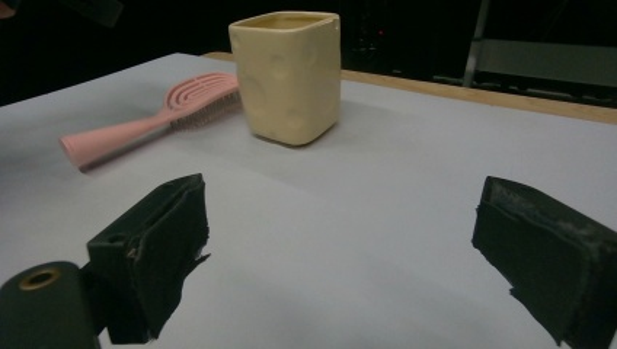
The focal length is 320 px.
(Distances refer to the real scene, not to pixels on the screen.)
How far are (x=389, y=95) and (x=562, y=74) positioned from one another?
1.44 metres

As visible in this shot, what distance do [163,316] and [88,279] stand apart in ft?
0.06

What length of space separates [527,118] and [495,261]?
0.32 m

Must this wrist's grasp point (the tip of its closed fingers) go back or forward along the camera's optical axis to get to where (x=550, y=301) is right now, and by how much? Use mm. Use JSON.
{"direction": "back", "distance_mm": 47}

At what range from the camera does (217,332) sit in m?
0.17

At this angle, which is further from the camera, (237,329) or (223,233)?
(223,233)

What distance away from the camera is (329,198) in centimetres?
24.9

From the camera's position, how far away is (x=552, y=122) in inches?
12.70

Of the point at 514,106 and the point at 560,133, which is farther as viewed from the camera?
the point at 514,106

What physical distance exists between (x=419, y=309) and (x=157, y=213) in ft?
0.50

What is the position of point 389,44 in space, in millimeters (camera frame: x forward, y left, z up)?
(1926, -496, 793)

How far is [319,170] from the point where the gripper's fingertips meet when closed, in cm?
16.8

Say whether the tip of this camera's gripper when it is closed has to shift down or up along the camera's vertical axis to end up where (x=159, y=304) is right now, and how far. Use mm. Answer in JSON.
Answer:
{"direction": "down", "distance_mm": 22}

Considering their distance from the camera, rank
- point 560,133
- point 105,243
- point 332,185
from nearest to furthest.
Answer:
1. point 105,243
2. point 332,185
3. point 560,133

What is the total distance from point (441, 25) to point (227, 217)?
5.709 ft

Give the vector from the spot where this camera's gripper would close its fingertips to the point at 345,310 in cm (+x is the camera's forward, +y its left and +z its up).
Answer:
(6.0, -1.2, -6.8)

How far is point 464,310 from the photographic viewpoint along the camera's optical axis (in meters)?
0.17

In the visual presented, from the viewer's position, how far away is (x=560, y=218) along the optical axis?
6.4 centimetres

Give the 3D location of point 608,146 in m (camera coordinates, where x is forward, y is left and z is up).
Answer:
(0.280, -0.268, 0.025)

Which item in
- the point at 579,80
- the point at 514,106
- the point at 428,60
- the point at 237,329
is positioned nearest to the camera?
the point at 237,329

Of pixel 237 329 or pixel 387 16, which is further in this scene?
pixel 387 16

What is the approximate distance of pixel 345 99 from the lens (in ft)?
1.33

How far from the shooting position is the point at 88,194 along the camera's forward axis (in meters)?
0.28

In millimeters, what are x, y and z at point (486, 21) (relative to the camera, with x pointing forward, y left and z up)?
(1448, -824, 706)

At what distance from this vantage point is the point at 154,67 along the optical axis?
0.58 meters

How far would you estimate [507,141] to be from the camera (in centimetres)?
29.9

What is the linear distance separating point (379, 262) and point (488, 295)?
2.41 inches
